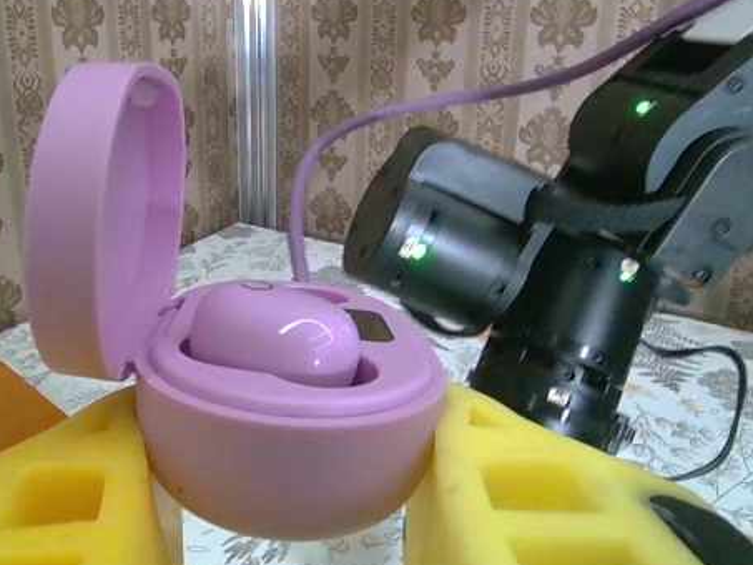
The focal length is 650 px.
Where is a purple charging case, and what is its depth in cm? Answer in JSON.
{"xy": [296, 431], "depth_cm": 6.9}
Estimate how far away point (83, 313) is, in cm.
7.3
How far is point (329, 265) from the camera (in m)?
0.786
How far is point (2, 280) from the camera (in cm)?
64.0
